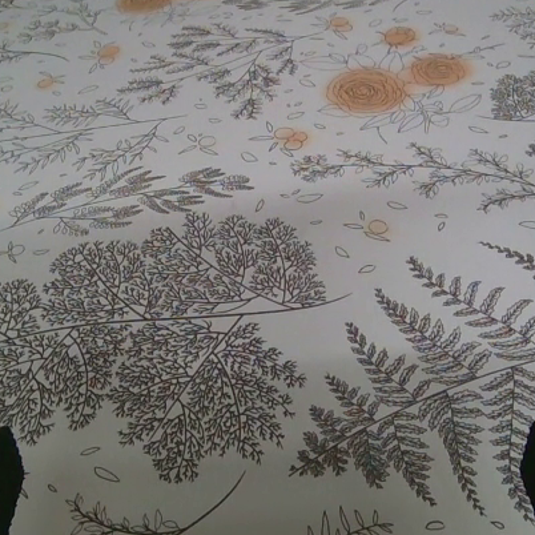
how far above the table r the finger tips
The tips are 63 millimetres up.
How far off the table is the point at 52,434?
Its height is 0 millimetres.
